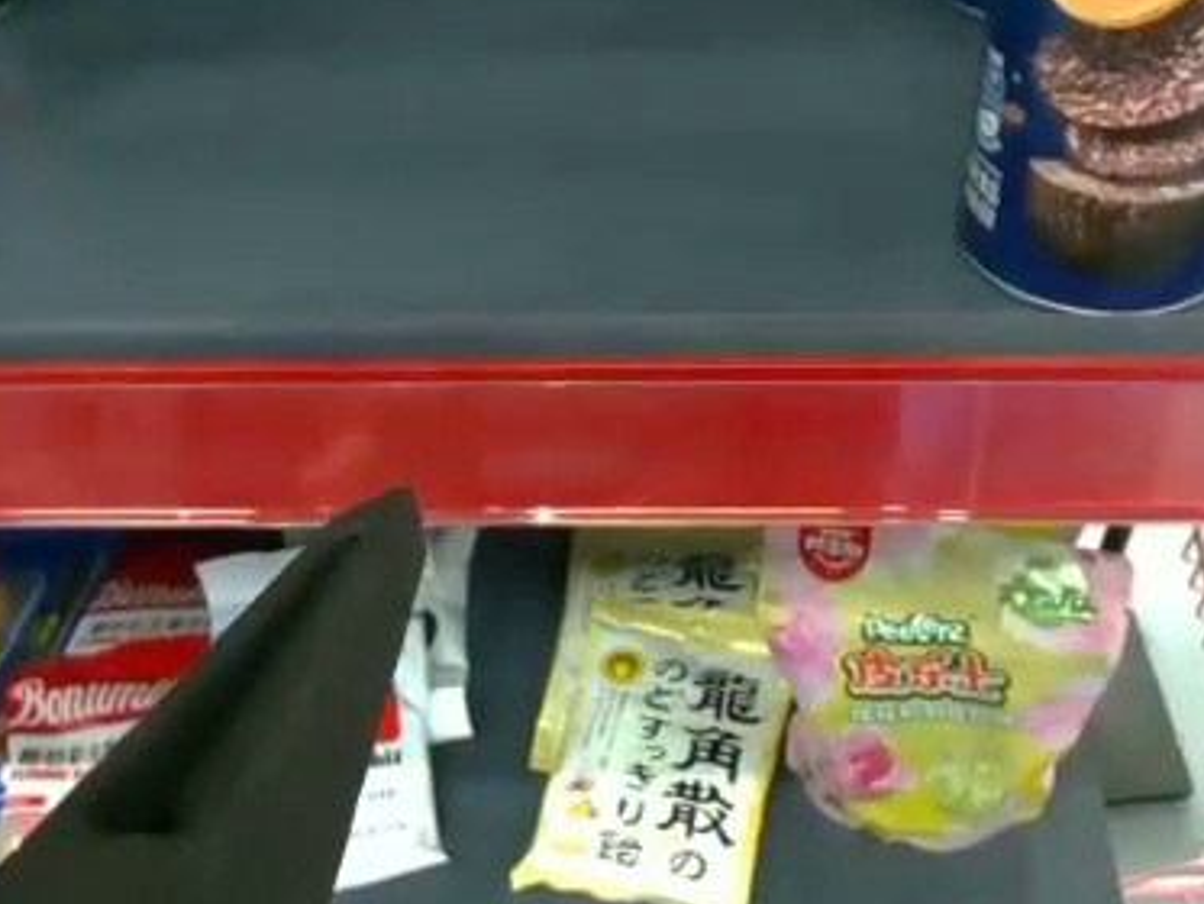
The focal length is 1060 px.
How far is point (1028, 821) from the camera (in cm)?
61.1
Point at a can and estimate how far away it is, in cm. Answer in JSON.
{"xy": [1144, 72], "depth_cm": 20.1}
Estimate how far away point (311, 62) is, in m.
0.338
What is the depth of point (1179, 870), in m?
1.073
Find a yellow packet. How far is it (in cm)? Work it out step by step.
Pixel: (656, 789)
Edge pixels: (627, 903), (688, 612)
Size in the image = √((688 - 627)² + (903 - 612)²) = 297 px
True size ≈ 18.0 cm
Distance = focal length × true size / size in the image = 1060 × 18.0 / 297 = 64.2 cm
